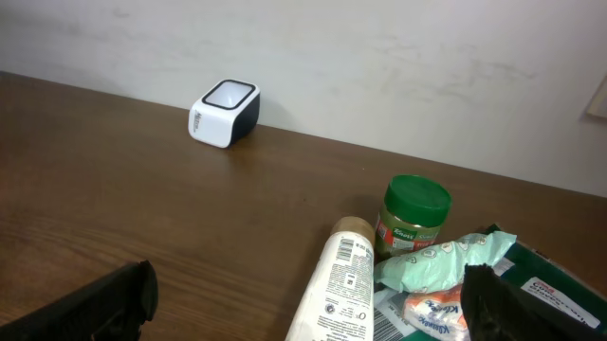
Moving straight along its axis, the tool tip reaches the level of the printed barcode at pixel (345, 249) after 0.159 m.
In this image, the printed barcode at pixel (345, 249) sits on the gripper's right.
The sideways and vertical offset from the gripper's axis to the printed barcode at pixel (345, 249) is 0.041 m right and 0.116 m down.
